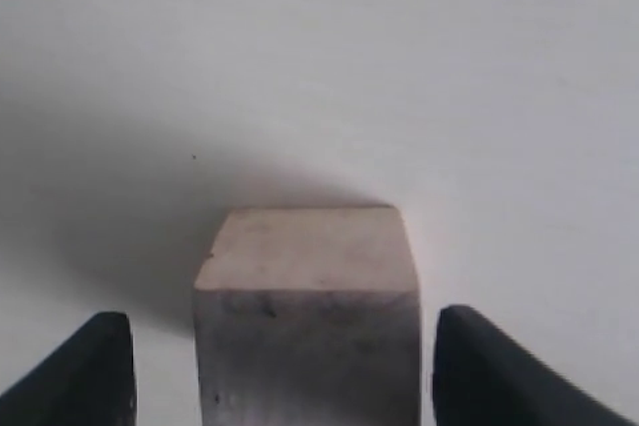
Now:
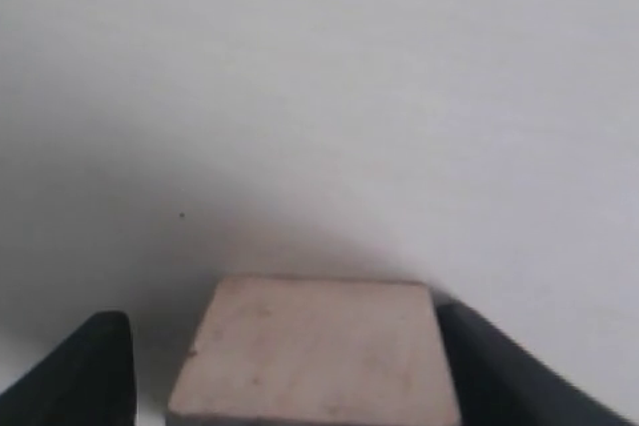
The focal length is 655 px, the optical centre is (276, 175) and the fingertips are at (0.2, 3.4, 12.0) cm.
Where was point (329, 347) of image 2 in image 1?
[319, 248]
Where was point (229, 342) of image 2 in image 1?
[239, 248]
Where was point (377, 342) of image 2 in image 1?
[357, 242]
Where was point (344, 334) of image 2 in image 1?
[330, 240]
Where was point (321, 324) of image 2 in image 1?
[312, 235]
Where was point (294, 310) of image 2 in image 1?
[291, 226]
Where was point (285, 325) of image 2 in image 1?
[284, 235]
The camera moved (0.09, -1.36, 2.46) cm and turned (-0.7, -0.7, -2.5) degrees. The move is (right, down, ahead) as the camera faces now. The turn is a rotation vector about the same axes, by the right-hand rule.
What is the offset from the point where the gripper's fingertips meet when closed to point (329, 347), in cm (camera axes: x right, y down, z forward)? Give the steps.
Match in image 1: (319, 248)
Lens distortion: small
Without the rotation = (319, 248) rotated by (0.7, 0.7, 2.5) degrees = (324, 242)
Parallax in y = 242 - 347 = -105 px
Pixels from centre = 242 - 175 = 67 px
Depth = (focal length * move down - pixels from centre * move ahead) / parallax = (655 * (-1.36) - 67 * 2.46) / (-105) = (-890.8 - 164.82) / (-105) = -1055.62 / (-105) = 10.1 cm
Right of the camera = (x - centre x) * depth / focal length = (329 - 276) * 10.1 / 655 = 0.8 cm
Down from the camera = (y - centre y) * depth / focal length = (347 - 175) * 10.1 / 655 = 2.7 cm
Offset = (right, down, depth) - fingertips = (0.8, 2.7, 10.1) - (0.2, 3.4, 12.0) = (0.6, -0.7, -1.9) cm
Between the fingers? maybe
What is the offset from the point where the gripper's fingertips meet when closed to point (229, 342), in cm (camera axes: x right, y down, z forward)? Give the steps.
Match in image 1: (239, 248)
Lens distortion: small
Without the rotation = (239, 248) rotated by (0.7, 0.7, 2.5) degrees = (244, 238)
Parallax in y = 238 - 342 = -104 px
Pixels from centre = 238 - 175 = 63 px
Depth = (focal length * move down - pixels from centre * move ahead) / parallax = (655 * (-1.36) - 63 * 2.46) / (-104) = (-890.8 - 154.98) / (-104) = -1045.78 / (-104) = 10.1 cm
Right of the camera = (x - centre x) * depth / focal length = (229 - 276) * 10.1 / 655 = -0.7 cm
Down from the camera = (y - centre y) * depth / focal length = (342 - 175) * 10.1 / 655 = 2.6 cm
Offset = (right, down, depth) - fingertips = (-0.7, 2.6, 10.1) - (0.2, 3.4, 12.0) = (-0.9, -0.8, -1.9) cm
Between the fingers? maybe
